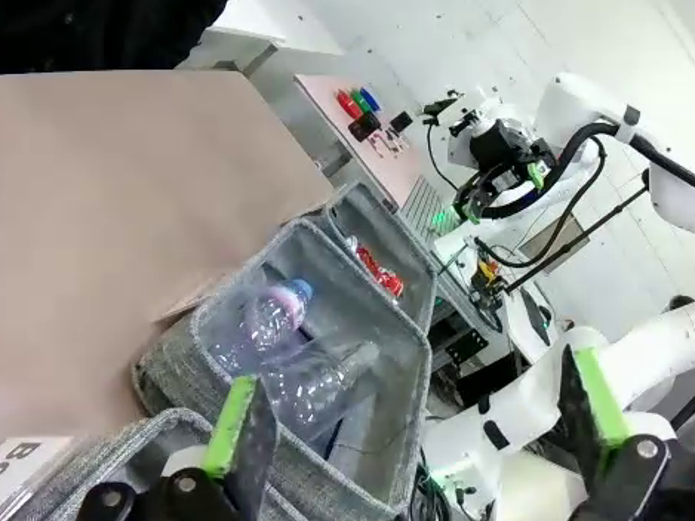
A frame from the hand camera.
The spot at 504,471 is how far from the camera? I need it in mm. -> Approximately 1054 mm.
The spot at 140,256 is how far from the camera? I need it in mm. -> Approximately 484 mm.
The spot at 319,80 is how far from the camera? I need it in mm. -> Approximately 1983 mm.
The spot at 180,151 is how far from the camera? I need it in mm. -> Approximately 650 mm.
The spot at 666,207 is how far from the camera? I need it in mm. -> Approximately 600 mm.
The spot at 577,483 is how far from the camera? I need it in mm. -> Approximately 1122 mm.
